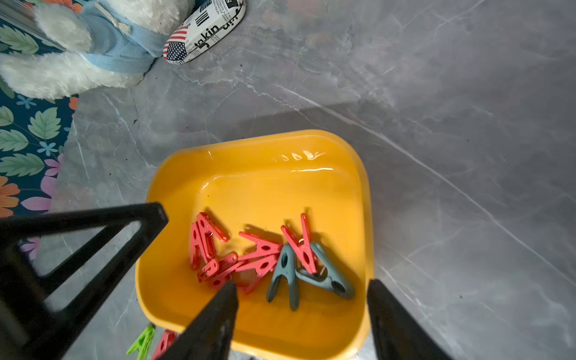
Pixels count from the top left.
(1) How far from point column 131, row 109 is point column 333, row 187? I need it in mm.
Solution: About 429 millimeters apart.
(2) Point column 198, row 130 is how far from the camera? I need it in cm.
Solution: I'd say 32.1 centimeters.
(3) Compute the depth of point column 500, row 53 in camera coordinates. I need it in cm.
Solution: The depth is 17.9 centimeters.
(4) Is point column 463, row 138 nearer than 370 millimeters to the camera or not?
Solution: yep
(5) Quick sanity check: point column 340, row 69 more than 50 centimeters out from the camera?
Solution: nope
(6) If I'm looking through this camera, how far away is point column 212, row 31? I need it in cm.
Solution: It's 31.7 centimeters away.
